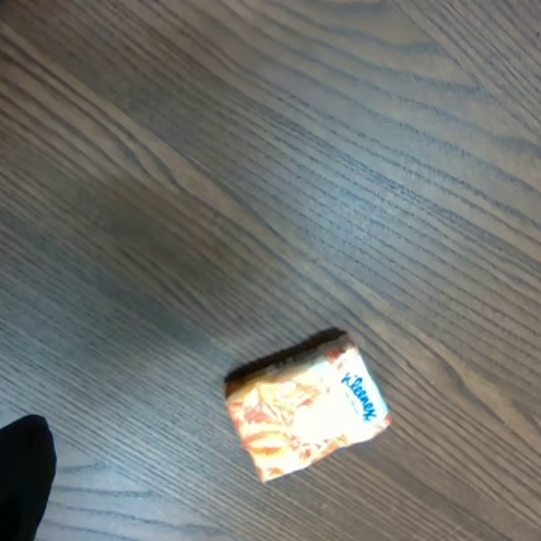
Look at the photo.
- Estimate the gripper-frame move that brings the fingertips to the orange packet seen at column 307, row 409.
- right: 0.3 cm / down: 9.9 cm / forward: 12.0 cm
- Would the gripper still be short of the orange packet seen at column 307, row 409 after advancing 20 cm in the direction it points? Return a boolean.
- false
